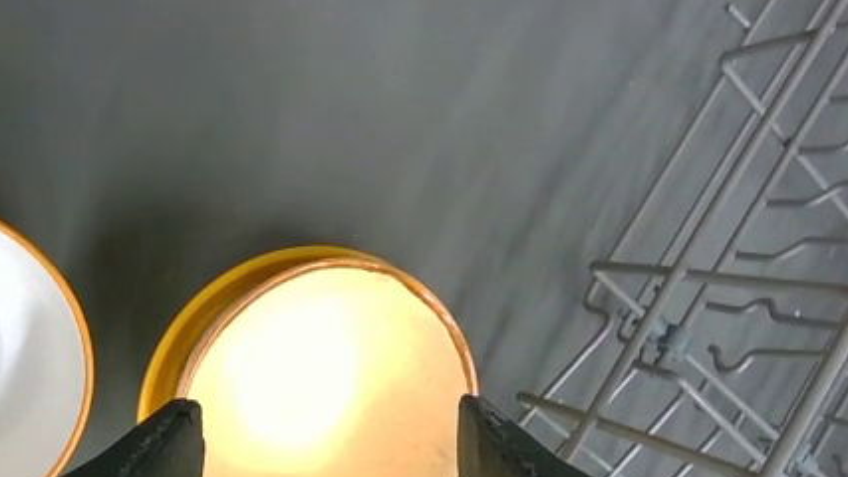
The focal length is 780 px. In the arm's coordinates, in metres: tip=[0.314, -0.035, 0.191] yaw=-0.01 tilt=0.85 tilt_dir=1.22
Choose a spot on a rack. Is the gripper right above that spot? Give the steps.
Rack: at (755, 388)
Going straight down, the gripper lands at: (220, 354)
Error right in the image ≈ 0.310 m
Error up in the image ≈ -0.044 m
Image right, in the arm's axes = (cos(yaw), sin(yaw)) = (cos(-0.01), sin(-0.01)) = (1.000, -0.010)
Image up, in the arm's axes = (-sin(yaw), cos(yaw)) = (0.010, 1.000)
Move = error right × image right + error up × image up = 0.310 × (1.000, -0.010) + (-0.044) × (0.010, 1.000) = (0.310, -0.047) m
New position = tip + move = (0.314, -0.035) + (0.310, -0.047) = (0.624, -0.082) m
Distance to move = √(0.310² + (-0.047)²) = 0.314 m
Lined up (within 0.02 m)? 0.314 ≥ 0.02, so no
